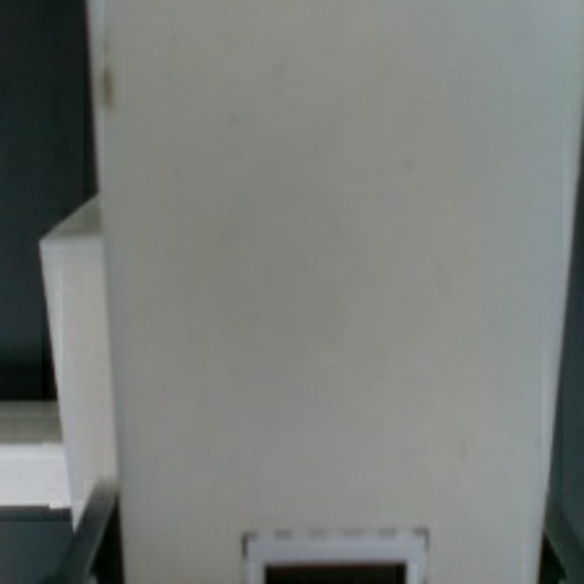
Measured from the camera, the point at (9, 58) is 21.1 cm away.
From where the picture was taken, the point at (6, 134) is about 21.6 cm away.
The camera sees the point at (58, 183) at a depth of 22.1 cm.
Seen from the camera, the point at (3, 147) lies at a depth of 21.7 cm.
